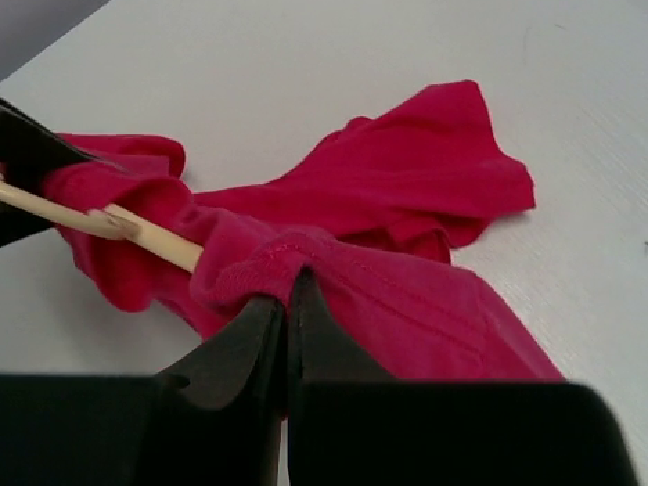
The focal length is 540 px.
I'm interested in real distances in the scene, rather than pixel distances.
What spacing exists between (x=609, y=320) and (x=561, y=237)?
0.067 metres

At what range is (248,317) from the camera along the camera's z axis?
105 mm

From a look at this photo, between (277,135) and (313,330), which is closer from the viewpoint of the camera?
(313,330)

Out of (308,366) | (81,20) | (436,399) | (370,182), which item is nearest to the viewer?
(436,399)

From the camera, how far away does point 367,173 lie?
15.61 inches

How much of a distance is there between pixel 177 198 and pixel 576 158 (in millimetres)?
316

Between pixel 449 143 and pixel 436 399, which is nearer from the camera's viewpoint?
pixel 436 399

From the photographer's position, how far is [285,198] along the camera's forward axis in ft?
1.308

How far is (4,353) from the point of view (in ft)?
1.521

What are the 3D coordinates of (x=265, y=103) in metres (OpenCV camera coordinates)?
(-0.053, -0.125, 0.481)

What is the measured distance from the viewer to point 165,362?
1.429ft

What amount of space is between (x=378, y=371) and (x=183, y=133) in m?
0.447

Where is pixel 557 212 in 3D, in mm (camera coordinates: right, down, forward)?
(176, -23, 411)

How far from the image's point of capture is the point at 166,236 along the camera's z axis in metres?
0.230

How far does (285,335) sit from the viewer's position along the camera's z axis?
102 mm

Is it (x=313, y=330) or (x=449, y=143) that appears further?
(x=449, y=143)

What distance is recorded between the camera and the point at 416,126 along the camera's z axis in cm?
41.7

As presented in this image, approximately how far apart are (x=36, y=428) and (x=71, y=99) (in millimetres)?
565

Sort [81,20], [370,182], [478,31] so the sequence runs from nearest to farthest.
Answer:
1. [370,182]
2. [478,31]
3. [81,20]

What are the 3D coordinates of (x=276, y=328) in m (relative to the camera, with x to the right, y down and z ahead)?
(-0.009, 0.016, 0.102)

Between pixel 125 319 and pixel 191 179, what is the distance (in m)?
0.131

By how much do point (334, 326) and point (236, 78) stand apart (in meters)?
0.435

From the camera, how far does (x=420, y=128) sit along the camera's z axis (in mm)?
418
